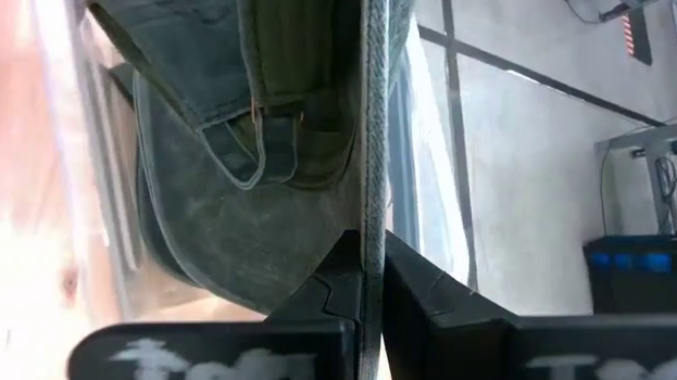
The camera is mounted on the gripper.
> Which is farther from the spot the photo was taken from, the spot at (16,229) or the spot at (656,228)?
the spot at (656,228)
> i need the depth for the spot at (575,265)
about 2.01 m
> Compute the depth of the hat at (367,229) in camera coordinates.
about 0.08 m
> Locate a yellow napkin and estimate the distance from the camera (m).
not found
